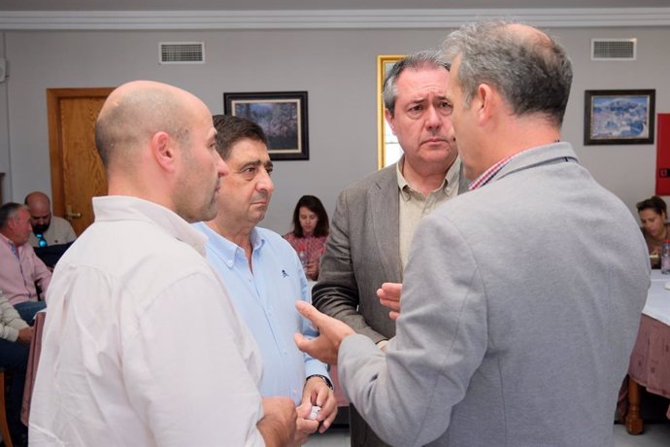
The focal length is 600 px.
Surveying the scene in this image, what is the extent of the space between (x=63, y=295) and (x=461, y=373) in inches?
26.2

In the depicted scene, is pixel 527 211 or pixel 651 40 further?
pixel 651 40

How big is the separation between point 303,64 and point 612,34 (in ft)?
11.8

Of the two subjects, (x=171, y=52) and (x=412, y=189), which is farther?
(x=171, y=52)

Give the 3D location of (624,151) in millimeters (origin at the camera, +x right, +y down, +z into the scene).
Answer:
(3377, -843, 6980)

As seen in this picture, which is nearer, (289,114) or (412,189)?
(412,189)

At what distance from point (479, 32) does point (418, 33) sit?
242 inches

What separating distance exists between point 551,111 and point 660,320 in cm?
265

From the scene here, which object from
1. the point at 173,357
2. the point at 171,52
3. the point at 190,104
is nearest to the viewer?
the point at 173,357

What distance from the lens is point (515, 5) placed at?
657cm

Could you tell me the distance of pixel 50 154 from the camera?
671 centimetres

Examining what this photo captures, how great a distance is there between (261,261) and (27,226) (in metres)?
3.74

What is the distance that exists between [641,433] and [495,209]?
3.48 metres

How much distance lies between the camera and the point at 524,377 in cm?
95

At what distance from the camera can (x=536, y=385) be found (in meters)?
0.95

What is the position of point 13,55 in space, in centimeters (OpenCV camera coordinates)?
(-357, -186, 665)

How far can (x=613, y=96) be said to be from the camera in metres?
6.94

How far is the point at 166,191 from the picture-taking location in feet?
3.66

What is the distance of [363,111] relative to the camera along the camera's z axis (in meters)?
6.87

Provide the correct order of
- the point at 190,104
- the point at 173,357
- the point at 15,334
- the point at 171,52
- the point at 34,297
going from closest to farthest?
the point at 173,357
the point at 190,104
the point at 15,334
the point at 34,297
the point at 171,52

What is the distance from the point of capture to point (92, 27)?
21.5 ft

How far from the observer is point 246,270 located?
1699 mm

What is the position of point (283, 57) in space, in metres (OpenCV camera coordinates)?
(-0.59, -1.88, 6.80)
